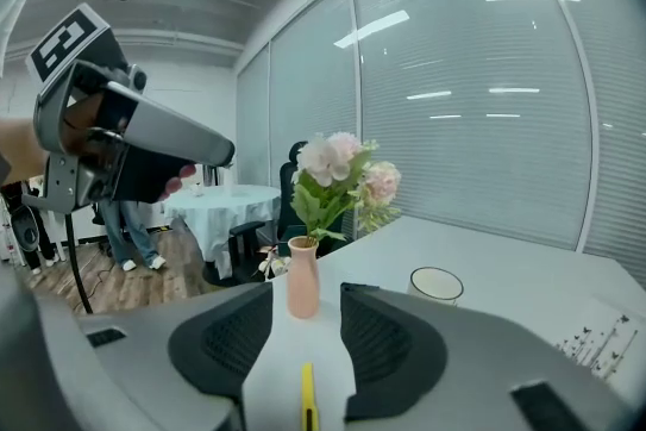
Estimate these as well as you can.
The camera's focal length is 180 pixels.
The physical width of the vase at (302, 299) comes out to 48 mm.
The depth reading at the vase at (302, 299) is 262 mm.
